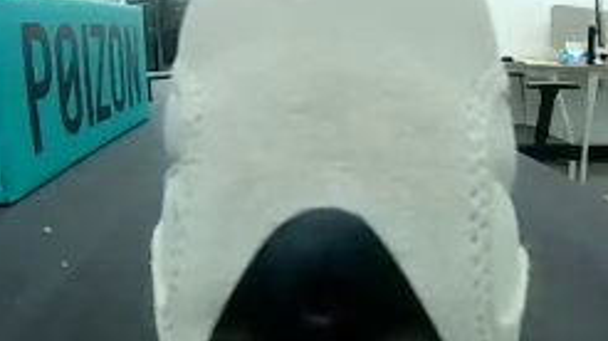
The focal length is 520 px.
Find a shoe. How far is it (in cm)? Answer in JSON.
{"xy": [339, 102], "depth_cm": 7.6}
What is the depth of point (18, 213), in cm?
31.0
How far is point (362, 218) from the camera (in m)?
0.073
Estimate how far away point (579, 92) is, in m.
2.926
